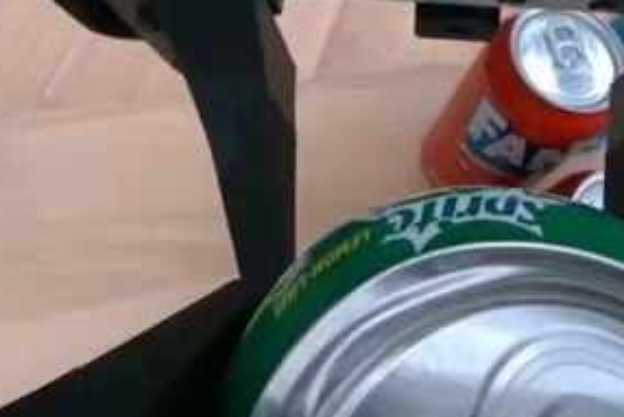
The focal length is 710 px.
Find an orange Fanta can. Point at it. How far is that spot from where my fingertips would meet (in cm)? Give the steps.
Where the fingertips would meet: pixel (484, 305), depth ≈ 10.9 cm
Orange Fanta can: pixel (520, 114), depth ≈ 30.0 cm
Ahead = object depth − fingertip depth = 30.0 − 10.9 = 19.1 cm
Right of the fingertips ≈ 3.4 cm
Down from the fingertips ≈ -4.8 cm
Distance = √(ahead² + right² + down²) = √(19.1² + 3.4² + (-4.8)²) = 20.0 cm
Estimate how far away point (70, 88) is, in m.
0.405
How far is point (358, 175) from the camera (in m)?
0.393
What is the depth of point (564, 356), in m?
0.067
